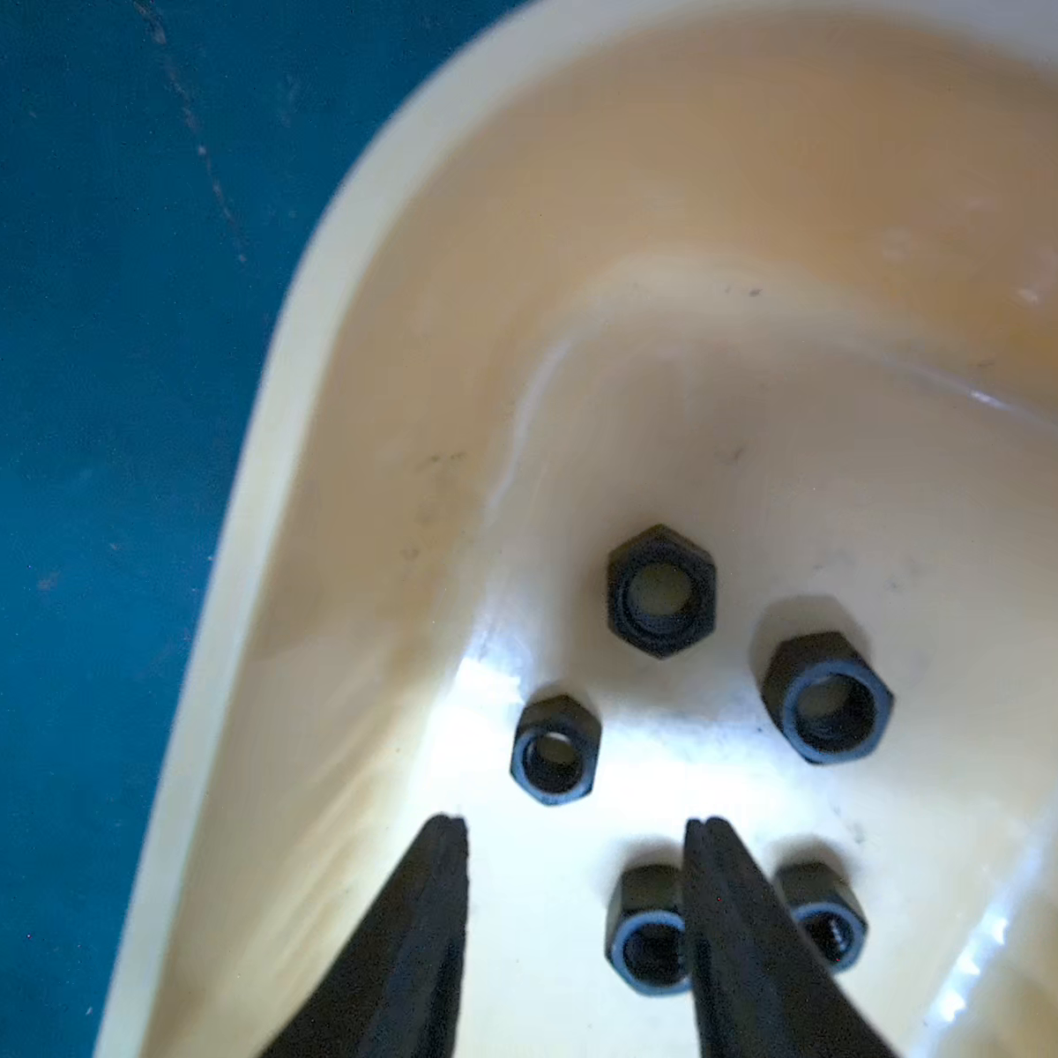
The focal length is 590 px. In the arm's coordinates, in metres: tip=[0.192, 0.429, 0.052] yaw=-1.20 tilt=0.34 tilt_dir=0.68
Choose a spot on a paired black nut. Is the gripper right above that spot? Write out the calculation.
Paired black nut: at (646, 923)
Where the gripper would land: (569, 760)
Error right in the picture: about 0.017 m
Error up in the picture: about -0.033 m
Picture right, in the arm's axes = (cos(yaw), sin(yaw)) = (cos(-1.20), sin(-1.20)) = (0.362, -0.932)
Picture up, in the arm's axes = (-sin(yaw), cos(yaw)) = (0.932, 0.362)
Move = error right * picture right + error up * picture up = 0.017 * (0.362, -0.932) + (-0.033) * (0.932, 0.362) = (-0.025, -0.028) m
Target = tip + move = (0.192, 0.429) + (-0.025, -0.028) = (0.167, 0.401) m
Distance to move = sqrt((-0.025)^2 + (-0.028)^2) = 0.038 m
Lined up (within 0.02 m)? 0.038 >= 0.02, so no
